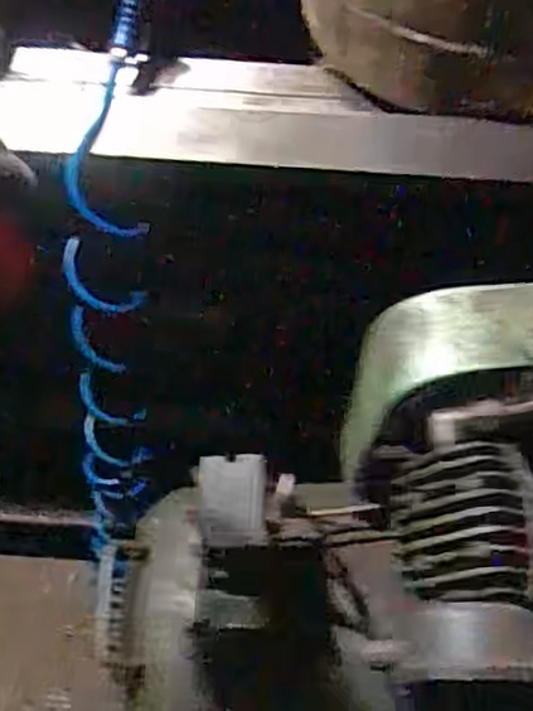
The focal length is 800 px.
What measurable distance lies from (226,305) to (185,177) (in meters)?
0.18

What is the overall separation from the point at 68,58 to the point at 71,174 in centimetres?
12.2

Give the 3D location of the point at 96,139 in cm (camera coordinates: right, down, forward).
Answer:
(-14.8, -18.8, 70.1)

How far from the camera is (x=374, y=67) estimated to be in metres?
0.70

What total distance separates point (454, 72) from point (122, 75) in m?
0.30

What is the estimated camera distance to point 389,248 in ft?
2.60

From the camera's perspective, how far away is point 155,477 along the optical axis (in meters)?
1.08

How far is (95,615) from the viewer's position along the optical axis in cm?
125.1

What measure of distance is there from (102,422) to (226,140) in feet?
1.43

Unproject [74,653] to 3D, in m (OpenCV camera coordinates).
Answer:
(-0.292, 0.454, 1.241)

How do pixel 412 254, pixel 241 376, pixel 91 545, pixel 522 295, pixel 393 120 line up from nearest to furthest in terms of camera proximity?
pixel 522 295 < pixel 393 120 < pixel 412 254 < pixel 241 376 < pixel 91 545

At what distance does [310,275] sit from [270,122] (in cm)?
17.5

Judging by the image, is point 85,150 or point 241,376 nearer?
point 85,150

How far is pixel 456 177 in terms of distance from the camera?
2.302 ft

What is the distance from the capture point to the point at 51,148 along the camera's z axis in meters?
0.72

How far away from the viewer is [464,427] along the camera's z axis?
60.0 centimetres

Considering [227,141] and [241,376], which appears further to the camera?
[241,376]

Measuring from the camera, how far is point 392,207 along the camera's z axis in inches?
29.27

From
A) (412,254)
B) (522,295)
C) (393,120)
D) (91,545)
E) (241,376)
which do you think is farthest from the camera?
(91,545)

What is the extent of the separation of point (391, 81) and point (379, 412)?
0.30 meters

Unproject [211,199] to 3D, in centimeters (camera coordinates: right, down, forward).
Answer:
(-5.2, -14.6, 75.3)

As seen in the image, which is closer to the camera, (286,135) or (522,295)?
(522,295)

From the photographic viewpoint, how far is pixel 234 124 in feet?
2.35
